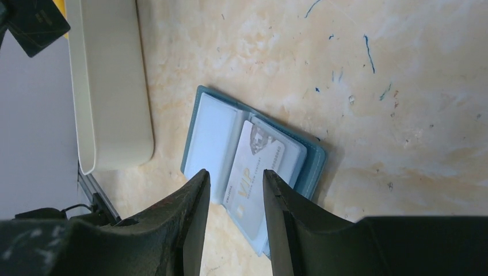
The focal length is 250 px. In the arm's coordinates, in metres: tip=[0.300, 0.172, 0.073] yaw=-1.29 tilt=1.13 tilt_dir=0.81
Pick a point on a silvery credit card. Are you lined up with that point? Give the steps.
Silvery credit card: pixel (259, 150)
Going straight down, the gripper lands at: (294, 168)
Gap right in the picture: about -0.021 m
Gap up in the picture: about 0.013 m
Picture right, in the arm's axes = (cos(yaw), sin(yaw)) = (cos(-1.29), sin(-1.29)) = (0.277, -0.961)
Picture up, in the arm's axes = (-sin(yaw), cos(yaw)) = (0.961, 0.277)
Move = gap right * picture right + gap up * picture up = -0.021 * (0.277, -0.961) + 0.013 * (0.961, 0.277) = (0.007, 0.024) m
Goal = tip + move = (0.300, 0.172) + (0.007, 0.024) = (0.307, 0.196) m
Distance to move = sqrt(0.007^2 + 0.024^2) = 0.025 m
Lined up (within 0.02 m)? 0.025 >= 0.02, so no
